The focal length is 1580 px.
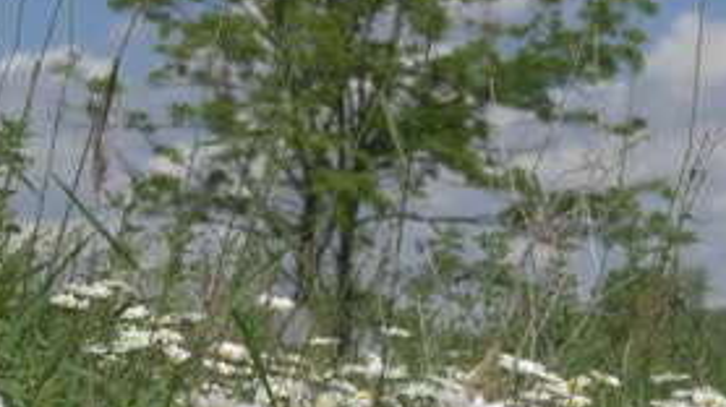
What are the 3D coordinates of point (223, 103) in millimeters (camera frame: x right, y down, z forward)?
(-1950, -1406, 22156)

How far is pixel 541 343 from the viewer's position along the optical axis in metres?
5.92

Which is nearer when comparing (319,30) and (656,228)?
(656,228)

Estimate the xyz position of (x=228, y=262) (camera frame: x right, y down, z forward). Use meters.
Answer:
(-0.34, 0.15, 4.02)

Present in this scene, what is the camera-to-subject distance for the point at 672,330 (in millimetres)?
5640

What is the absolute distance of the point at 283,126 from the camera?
10.4ft

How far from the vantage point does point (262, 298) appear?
14.3 feet

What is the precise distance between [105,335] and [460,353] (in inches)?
55.5

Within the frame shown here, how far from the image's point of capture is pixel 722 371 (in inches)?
270

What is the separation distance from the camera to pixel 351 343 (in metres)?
5.10

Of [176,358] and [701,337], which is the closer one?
[176,358]

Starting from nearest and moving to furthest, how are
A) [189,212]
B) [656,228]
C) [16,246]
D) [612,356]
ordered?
1. [189,212]
2. [16,246]
3. [656,228]
4. [612,356]

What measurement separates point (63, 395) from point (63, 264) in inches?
24.8

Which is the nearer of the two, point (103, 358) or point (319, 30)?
point (103, 358)

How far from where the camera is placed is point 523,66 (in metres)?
26.7

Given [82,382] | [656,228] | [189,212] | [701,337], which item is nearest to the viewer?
[189,212]

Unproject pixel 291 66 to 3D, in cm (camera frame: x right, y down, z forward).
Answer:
(-17, -32, 367)

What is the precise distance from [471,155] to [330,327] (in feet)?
71.7

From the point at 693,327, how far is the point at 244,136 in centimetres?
412

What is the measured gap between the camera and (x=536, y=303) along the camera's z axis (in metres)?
3.48

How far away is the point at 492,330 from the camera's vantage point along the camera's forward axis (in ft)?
13.6

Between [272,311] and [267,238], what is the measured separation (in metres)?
0.78

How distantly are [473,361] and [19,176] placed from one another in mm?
1338
